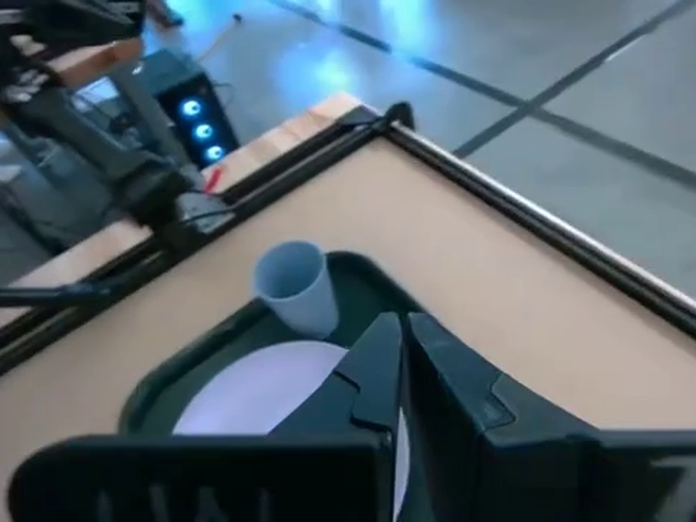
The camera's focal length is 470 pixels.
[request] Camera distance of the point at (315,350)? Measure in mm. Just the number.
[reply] 525
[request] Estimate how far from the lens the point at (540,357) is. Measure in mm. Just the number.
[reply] 473
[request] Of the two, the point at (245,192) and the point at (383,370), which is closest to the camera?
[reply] point at (383,370)
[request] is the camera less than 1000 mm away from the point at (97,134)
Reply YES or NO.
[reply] YES
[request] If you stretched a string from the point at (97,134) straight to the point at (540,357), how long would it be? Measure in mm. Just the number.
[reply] 597
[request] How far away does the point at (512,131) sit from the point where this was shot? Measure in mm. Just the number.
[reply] 1944
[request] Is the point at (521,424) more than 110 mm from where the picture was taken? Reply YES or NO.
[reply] NO
